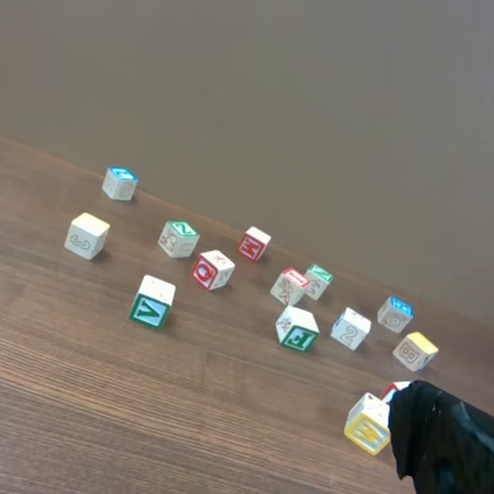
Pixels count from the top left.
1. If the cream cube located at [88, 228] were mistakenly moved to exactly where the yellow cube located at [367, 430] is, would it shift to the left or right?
right
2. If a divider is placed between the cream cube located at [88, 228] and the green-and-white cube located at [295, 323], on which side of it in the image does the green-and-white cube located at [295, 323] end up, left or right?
right
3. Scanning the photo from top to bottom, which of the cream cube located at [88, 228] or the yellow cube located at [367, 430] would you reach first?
the cream cube
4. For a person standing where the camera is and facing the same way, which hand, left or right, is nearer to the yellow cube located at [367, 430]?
right
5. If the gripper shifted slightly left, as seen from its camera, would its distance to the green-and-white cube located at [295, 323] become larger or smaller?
larger
